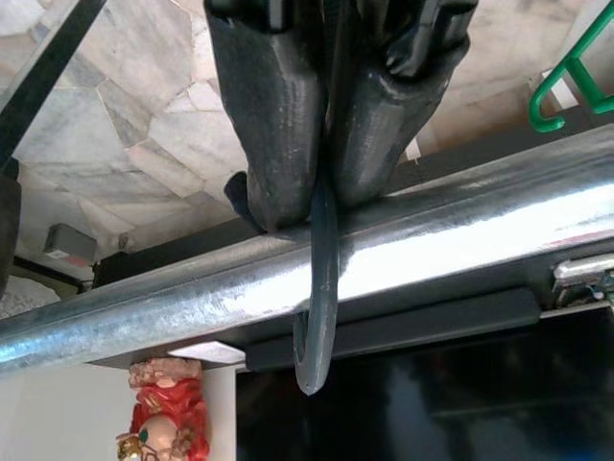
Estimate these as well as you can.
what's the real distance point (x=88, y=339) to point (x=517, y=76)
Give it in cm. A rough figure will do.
Somewhere around 115 centimeters.
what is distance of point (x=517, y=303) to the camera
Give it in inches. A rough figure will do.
Point (x=517, y=303) sits about 33 inches away.
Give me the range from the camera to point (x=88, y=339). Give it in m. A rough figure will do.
Close to 0.12 meters.
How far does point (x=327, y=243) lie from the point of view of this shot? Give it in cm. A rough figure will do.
Roughly 8 centimeters from the viewpoint.
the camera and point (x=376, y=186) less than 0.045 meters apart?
No.
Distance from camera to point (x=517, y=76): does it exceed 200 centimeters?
No.
